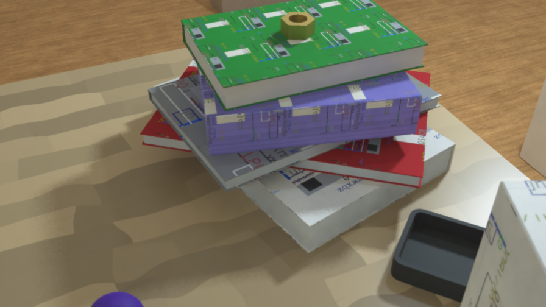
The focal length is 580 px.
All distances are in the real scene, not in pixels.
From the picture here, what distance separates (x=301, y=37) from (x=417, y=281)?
0.22m

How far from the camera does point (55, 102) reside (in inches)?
24.76

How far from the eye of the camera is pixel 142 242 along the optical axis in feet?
1.54

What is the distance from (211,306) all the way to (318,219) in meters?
0.10

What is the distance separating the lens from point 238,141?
0.46 metres

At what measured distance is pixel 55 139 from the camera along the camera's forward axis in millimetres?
577

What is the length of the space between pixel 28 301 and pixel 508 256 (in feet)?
1.10

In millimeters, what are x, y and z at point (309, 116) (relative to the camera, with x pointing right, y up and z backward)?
(29, 30, -459)

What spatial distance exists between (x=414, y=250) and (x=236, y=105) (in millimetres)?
180

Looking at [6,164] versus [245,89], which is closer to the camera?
[245,89]

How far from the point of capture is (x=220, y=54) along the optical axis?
0.47m

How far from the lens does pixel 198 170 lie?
1.771 feet

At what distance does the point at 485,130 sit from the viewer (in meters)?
1.71

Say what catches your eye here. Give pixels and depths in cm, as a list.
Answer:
- nut [297, 25]: 48.6 cm
- book [294, 67]: 45.8 cm

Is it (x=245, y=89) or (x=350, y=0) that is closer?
(x=245, y=89)

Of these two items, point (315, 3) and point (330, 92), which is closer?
point (330, 92)

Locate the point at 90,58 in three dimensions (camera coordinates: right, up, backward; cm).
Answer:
(-64.1, 33.5, -204.7)

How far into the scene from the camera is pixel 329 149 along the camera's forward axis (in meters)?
0.49
